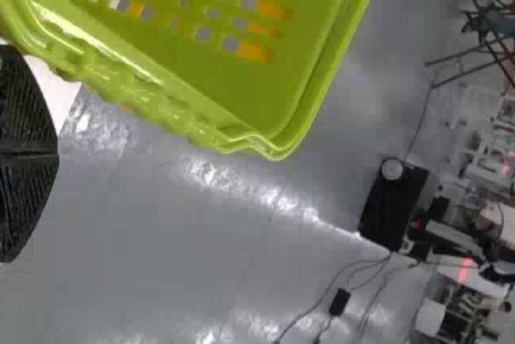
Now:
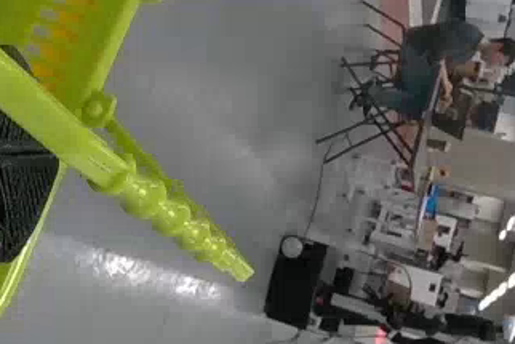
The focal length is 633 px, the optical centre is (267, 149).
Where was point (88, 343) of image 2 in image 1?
[198, 237]
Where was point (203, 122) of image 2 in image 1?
hidden
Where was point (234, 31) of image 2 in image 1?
out of view
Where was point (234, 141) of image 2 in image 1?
[348, 55]
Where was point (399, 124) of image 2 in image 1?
out of view
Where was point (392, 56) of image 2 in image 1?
out of view
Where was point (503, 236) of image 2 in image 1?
out of view
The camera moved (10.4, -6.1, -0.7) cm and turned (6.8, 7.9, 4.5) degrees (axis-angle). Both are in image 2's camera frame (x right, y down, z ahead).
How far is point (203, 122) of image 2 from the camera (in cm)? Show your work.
Same point in image 1: hidden, so can't triangulate
Depth ≈ 272.5 cm
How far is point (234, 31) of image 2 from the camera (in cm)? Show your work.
Same point in image 1: out of view, so can't triangulate
Depth ≈ 281.8 cm
